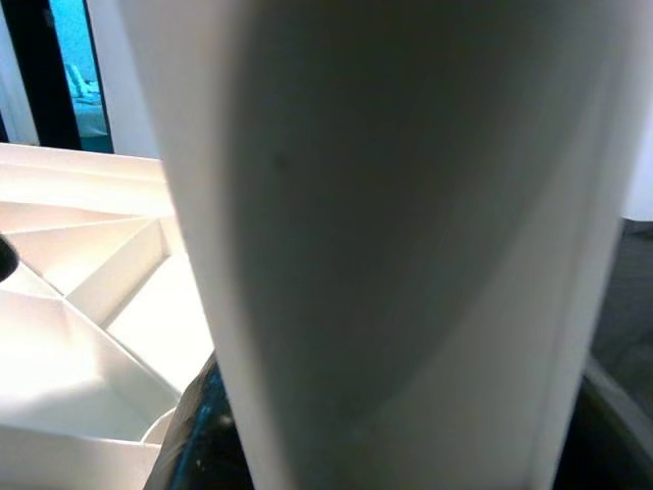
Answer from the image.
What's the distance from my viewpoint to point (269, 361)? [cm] approximately 5.5 cm
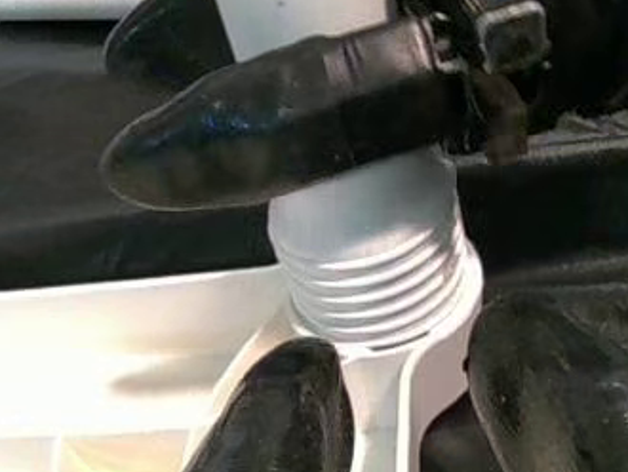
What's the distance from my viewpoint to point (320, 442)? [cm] approximately 7.7 cm
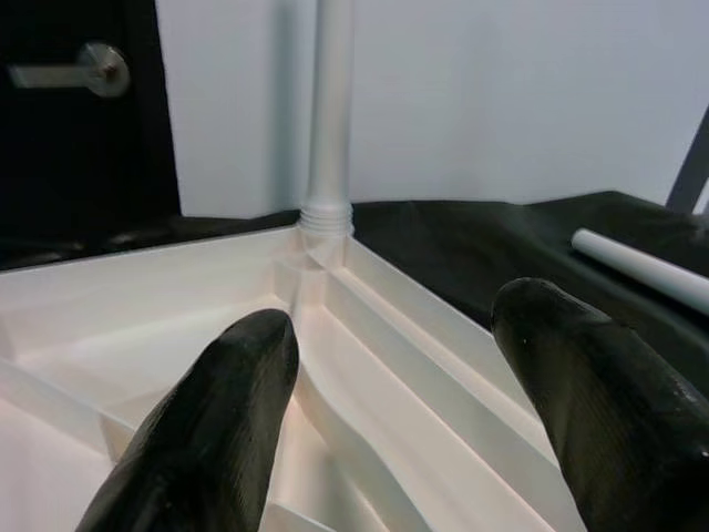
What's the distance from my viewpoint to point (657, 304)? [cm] approximately 42.3 cm
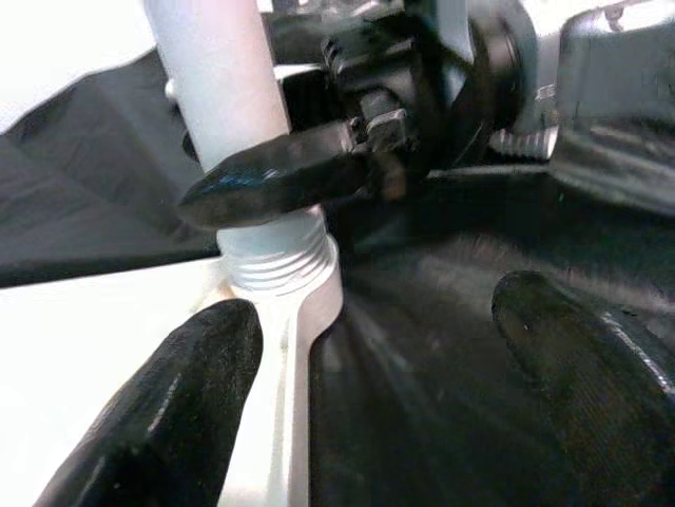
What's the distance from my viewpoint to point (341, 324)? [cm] approximately 21.8 cm
